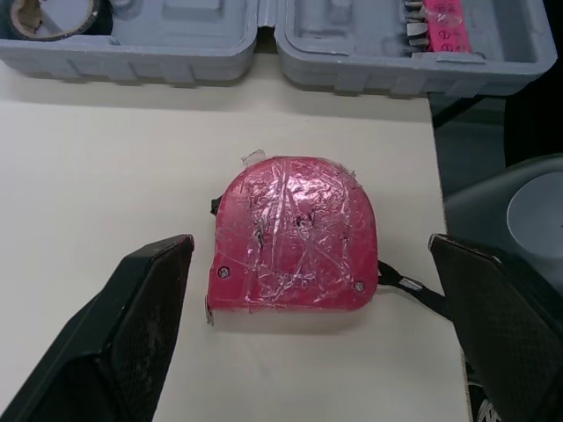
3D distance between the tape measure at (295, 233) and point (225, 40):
4in
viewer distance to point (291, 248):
5in
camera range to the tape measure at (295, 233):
5in
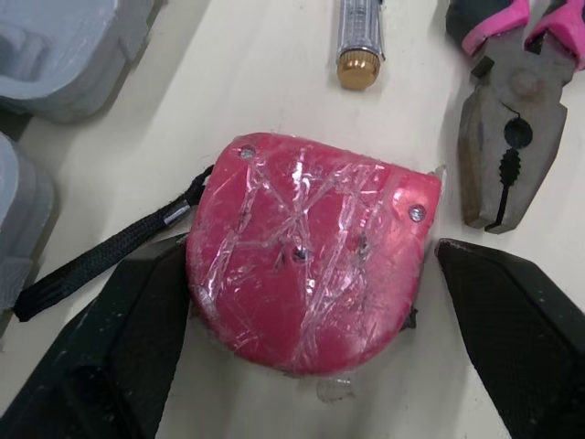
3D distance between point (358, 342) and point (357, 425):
1in
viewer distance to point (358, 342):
3in
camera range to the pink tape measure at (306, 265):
3in
